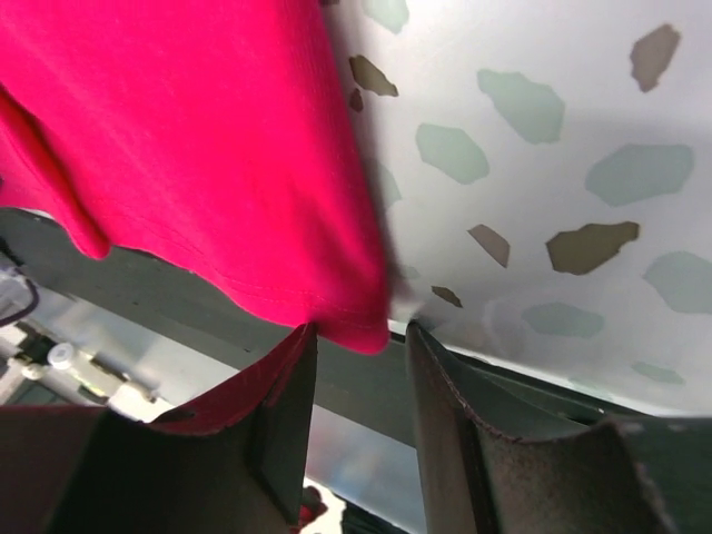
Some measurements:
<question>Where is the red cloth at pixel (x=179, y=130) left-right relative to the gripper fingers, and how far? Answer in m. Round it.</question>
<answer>Just about 0.05 m left.</answer>
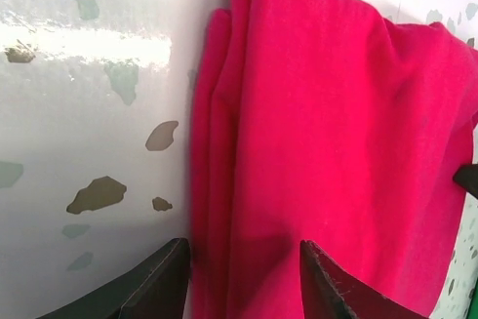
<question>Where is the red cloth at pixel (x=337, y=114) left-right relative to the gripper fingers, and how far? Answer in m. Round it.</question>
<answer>Just about 0.04 m right.</answer>
